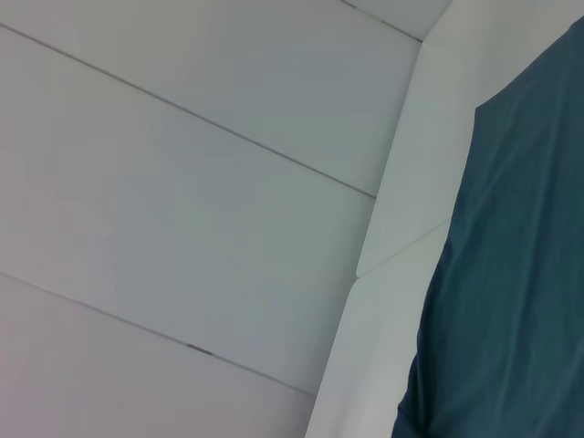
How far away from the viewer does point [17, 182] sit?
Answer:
96.8 cm from the camera.
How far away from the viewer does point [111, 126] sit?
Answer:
103.0 cm from the camera.
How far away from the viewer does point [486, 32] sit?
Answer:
86.6 cm from the camera.
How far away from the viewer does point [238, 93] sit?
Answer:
110.6 cm from the camera.
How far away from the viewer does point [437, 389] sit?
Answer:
53.9 cm from the camera.
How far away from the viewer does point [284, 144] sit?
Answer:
109.7 cm from the camera.
